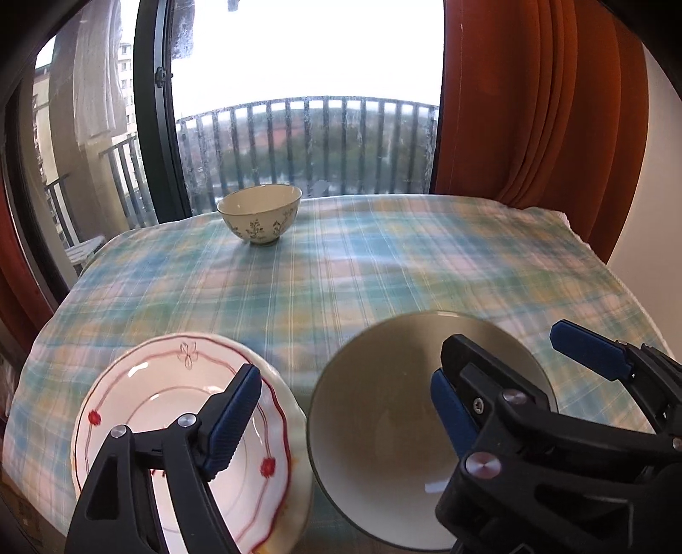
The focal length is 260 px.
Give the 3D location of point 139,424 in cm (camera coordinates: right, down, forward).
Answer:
(-15.7, 9.7, 13.7)

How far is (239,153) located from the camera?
55.2 centimetres

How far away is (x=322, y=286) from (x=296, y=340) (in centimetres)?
8.1

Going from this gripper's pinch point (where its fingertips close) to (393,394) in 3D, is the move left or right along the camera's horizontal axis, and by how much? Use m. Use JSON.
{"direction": "right", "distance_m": 0.029}

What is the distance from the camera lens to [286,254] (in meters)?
0.349

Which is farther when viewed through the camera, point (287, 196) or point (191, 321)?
point (287, 196)

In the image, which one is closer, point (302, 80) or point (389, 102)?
point (302, 80)

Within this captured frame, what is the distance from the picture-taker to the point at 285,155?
57.6 cm

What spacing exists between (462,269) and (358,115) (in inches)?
18.16

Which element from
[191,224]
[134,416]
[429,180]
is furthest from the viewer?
[429,180]

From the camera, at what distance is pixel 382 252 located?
13.97 inches

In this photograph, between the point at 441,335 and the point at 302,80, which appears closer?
the point at 441,335

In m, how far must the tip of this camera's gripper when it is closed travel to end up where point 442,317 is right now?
0.063

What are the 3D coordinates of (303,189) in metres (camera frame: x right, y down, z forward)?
(-0.107, -0.284, 0.644)

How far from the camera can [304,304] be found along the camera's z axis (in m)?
0.277

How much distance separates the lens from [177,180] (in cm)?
54.2

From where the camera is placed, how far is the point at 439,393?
0.097 m

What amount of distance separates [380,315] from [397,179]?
0.518m

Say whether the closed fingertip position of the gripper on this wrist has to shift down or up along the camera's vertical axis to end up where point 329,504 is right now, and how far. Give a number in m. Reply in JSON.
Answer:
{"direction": "down", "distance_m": 0.103}

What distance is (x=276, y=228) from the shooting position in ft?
1.090

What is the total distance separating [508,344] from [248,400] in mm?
135

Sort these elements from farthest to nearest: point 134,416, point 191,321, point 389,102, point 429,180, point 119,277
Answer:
point 429,180
point 389,102
point 119,277
point 191,321
point 134,416

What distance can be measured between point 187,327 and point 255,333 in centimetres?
8.1

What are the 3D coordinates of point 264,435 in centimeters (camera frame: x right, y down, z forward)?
(-4.4, 7.7, 12.7)

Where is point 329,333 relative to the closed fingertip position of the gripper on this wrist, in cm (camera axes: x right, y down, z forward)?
(-1.4, 0.0, 11.8)

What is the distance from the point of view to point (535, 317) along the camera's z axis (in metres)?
0.265

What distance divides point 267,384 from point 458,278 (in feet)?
0.874
